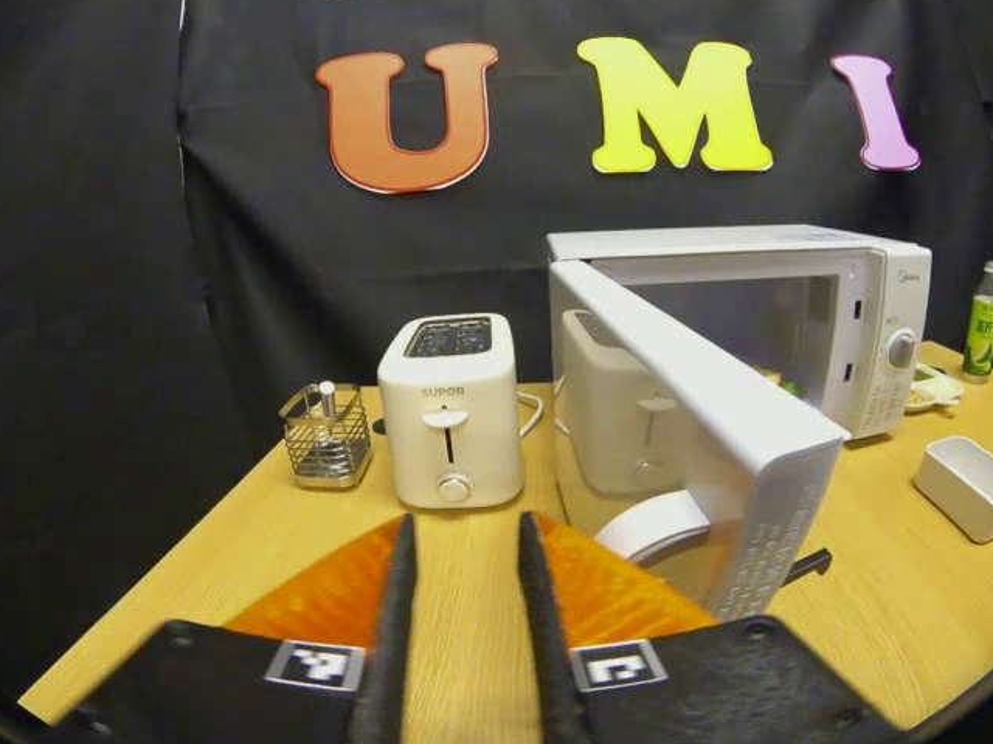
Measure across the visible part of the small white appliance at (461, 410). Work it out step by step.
True span ≈ 12.1 cm
Edge pixels: (384, 419), (515, 405)
Span in pixels = √((515 − 384)² + (419 − 405)²) = 132 px
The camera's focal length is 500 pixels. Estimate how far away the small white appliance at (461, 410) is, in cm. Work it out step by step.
Distance = focal length × true span ÷ span in pixels = 500 × 12.1 ÷ 132 = 45.8 cm
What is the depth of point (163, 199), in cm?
73.1
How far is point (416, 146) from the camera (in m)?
0.815
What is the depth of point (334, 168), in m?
0.814
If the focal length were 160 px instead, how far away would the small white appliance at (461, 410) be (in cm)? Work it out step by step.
Distance = focal length × true span ÷ span in pixels = 160 × 12.1 ÷ 132 = 14.7 cm
